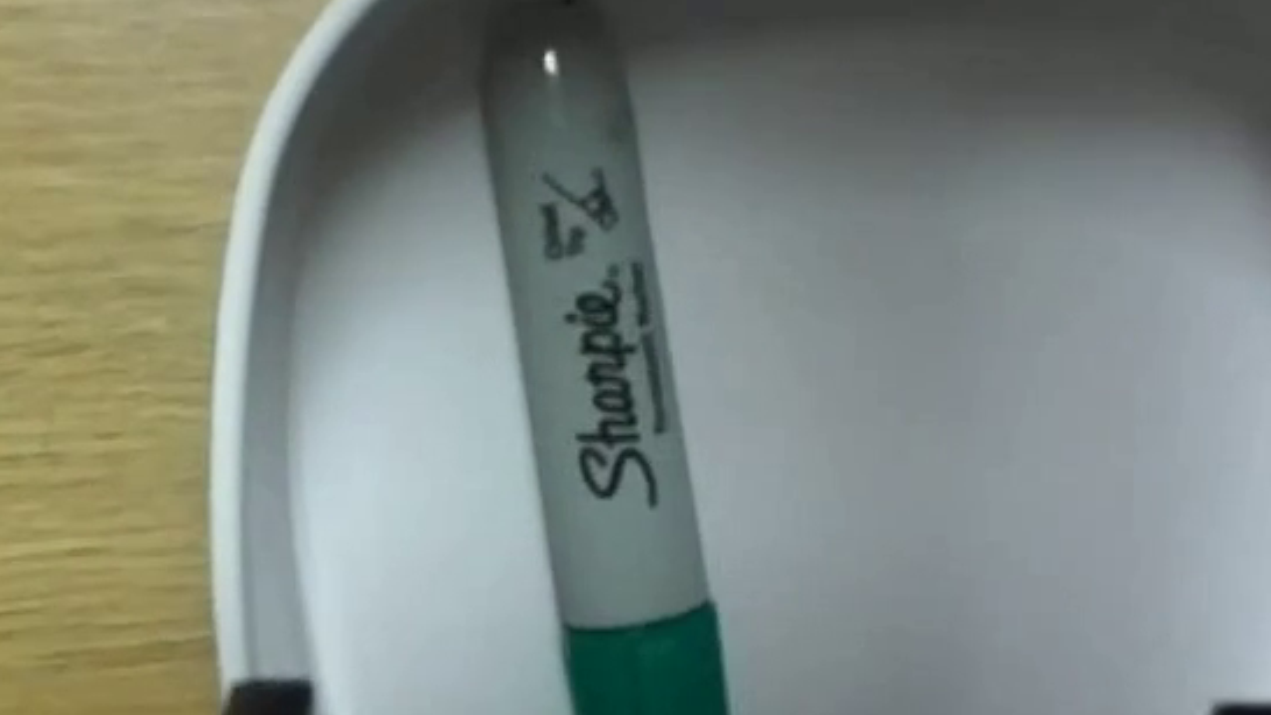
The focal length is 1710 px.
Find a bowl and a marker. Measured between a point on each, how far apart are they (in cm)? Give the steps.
Bowl: at (1181, 108), depth ≈ 25.0 cm
Marker: at (559, 119), depth ≈ 24.0 cm
Difference across the image ≈ 9.2 cm
Depth difference = 25.0 − 24.0 = 1.0 cm
Distance = √(difference across the image² + depth difference²) = √(9.2² + 1.0²) = 9.3 cm
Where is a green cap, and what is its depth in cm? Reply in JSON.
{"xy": [641, 671], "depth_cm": 26.3}
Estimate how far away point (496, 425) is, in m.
0.259
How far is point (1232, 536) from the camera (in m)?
0.270
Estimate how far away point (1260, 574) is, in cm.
27.2
